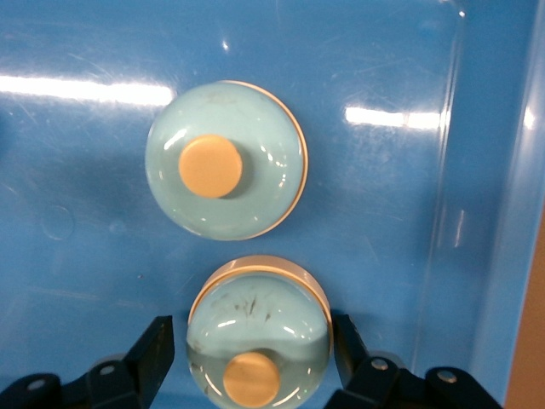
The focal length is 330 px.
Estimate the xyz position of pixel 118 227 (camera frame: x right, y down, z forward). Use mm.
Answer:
(-73, 10, 153)

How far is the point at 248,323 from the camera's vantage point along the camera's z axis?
0.119 meters

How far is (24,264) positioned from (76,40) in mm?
108

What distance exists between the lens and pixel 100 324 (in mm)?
162

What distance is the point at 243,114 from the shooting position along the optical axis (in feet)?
0.361

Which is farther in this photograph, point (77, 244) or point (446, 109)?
point (77, 244)

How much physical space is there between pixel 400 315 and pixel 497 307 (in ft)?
0.136

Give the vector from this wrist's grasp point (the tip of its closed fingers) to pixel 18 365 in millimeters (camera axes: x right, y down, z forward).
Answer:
(-122, 23, 6)

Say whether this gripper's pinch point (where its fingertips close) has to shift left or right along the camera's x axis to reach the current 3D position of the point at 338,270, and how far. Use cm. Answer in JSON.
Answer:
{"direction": "right", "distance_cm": 4.0}

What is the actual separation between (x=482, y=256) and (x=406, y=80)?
7.5cm

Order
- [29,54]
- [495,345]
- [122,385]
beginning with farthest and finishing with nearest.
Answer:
[29,54] → [495,345] → [122,385]

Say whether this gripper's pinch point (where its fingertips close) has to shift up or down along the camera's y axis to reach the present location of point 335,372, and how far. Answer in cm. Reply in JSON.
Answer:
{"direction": "down", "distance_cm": 2.1}

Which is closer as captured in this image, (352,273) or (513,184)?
(513,184)

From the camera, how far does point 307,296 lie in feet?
0.427

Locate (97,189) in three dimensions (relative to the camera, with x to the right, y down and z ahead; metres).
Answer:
(-0.081, -0.007, 0.150)

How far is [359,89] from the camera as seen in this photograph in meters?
0.137

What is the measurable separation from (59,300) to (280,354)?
0.117m

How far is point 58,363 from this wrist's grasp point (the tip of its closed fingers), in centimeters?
10.2

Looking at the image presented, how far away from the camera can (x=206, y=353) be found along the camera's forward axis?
0.122m

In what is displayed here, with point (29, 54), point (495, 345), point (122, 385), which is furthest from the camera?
point (29, 54)

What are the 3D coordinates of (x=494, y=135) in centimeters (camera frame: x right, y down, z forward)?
(7.9, -2.5, 11.7)

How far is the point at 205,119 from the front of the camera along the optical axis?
4.29 inches

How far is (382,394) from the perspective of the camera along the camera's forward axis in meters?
0.092

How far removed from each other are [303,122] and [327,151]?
1.6 centimetres

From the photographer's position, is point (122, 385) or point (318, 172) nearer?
point (122, 385)

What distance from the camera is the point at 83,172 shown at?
14.9 centimetres
